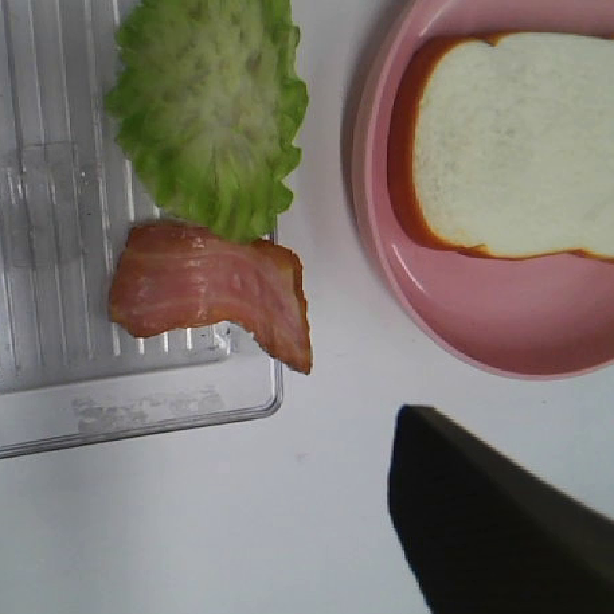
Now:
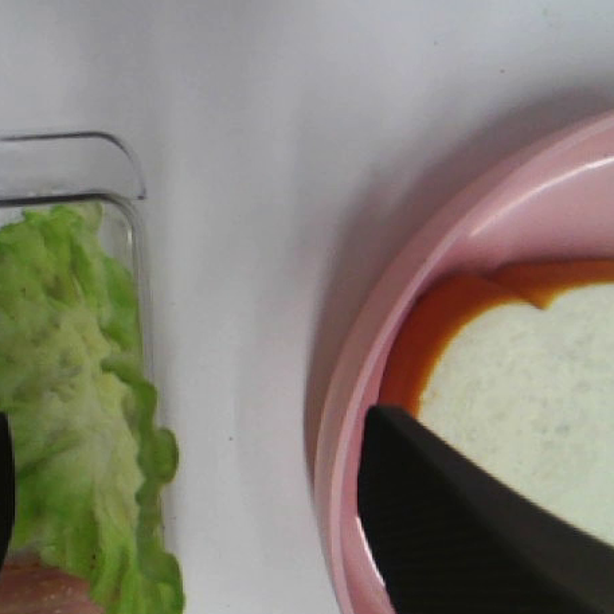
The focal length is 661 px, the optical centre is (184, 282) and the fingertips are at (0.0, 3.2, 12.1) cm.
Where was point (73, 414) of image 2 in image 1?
[202, 104]
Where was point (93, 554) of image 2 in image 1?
[211, 201]
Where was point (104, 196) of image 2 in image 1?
out of view
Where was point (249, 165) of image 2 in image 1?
out of view
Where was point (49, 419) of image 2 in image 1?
[184, 112]
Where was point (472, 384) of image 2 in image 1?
[451, 96]
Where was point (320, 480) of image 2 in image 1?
[356, 172]
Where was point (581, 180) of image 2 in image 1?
out of view
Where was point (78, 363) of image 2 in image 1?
[208, 65]
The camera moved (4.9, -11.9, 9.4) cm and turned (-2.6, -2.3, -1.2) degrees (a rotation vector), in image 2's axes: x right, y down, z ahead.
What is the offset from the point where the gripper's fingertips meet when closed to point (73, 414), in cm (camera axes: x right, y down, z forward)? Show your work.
Match in image 1: (202, 104)
Lens distortion: small
Without the rotation = (202, 104) rotated by (2.6, 2.3, 1.2) degrees = (233, 72)
Parallax in y = 72 − 414 = -342 px
Pixels from centre = 72 − 282 = -210 px
Depth = (focal length × move down − pixels from centre × move ahead) / parallax = (661 × (-11.9) − (-210) × 9.4) / (-342) = (-7865.9 − (-1974)) / (-342) = -5891.9 / (-342) = 17.2 cm
Right of the camera = (x − centre x) × depth / focal length = (73 − 184) × 17.2 / 661 = -2.9 cm
Down from the camera = (y − centre y) × depth / focal length = (414 − 282) × 17.2 / 661 = 3.4 cm
From the fingertips = (right, down, depth) − fingertips = (-2.9, 3.4, 17.2) − (0.0, 3.2, 12.1) = (-2.9, 0.2, 5.1) cm
Would the fingertips close on that exact spot? no
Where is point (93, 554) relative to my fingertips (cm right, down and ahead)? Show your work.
Match in image 1: (211, 201)
Lens distortion: small
Without the rotation = (211, 201) rotated by (2.6, 2.3, 1.2) degrees = (240, 171)
Parallax in y = 171 − 554 = -383 px
Pixels from centre = 171 − 282 = -111 px
Depth = (focal length × move down − pixels from centre × move ahead) / parallax = (661 × (-11.9) − (-111) × 9.4) / (-383) = (-7865.9 − (-1043.4)) / (-383) = -6822.5 / (-383) = 17.8 cm
Right of the camera = (x − centre x) × depth / focal length = (93 − 184) × 17.8 / 661 = -2.5 cm
Down from the camera = (y − centre y) × depth / focal length = (554 − 282) × 17.8 / 661 = 7.3 cm
From the fingertips = (right, down, depth) − fingertips = (-2.5, 7.3, 17.8) − (0.0, 3.2, 12.1) = (-2.5, 4.1, 5.7) cm
Would the fingertips close on that exact spot? no
